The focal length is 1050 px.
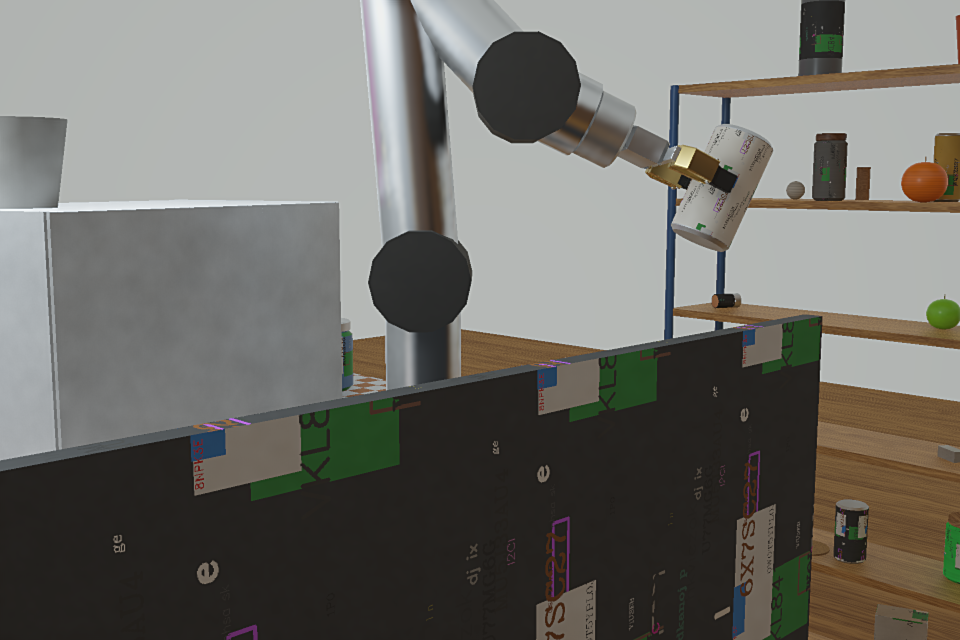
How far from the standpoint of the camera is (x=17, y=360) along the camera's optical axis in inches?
35.31

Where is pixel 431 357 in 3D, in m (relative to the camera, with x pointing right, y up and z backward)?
(-0.051, -0.039, -1.108)

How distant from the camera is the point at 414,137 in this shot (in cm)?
107.7

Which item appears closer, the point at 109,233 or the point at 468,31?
the point at 109,233

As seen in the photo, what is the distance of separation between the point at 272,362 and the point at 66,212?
1.046 feet

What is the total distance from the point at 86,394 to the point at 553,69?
1.732ft

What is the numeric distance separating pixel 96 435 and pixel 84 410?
0.027 meters

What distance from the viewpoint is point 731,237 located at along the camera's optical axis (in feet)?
3.627

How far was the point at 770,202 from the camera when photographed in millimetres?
2227

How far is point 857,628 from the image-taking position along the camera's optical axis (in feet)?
8.332

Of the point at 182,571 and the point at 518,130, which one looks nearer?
the point at 182,571

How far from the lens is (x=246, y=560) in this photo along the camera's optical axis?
0.606 m

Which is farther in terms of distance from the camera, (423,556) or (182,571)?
(423,556)

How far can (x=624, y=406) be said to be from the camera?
850 millimetres

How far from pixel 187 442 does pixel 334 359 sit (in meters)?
0.677

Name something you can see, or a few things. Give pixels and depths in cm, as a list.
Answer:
- cup [31, 161]: 94.7 cm

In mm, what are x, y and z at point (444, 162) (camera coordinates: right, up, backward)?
(-37, 164, -1099)

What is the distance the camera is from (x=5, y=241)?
0.886 metres
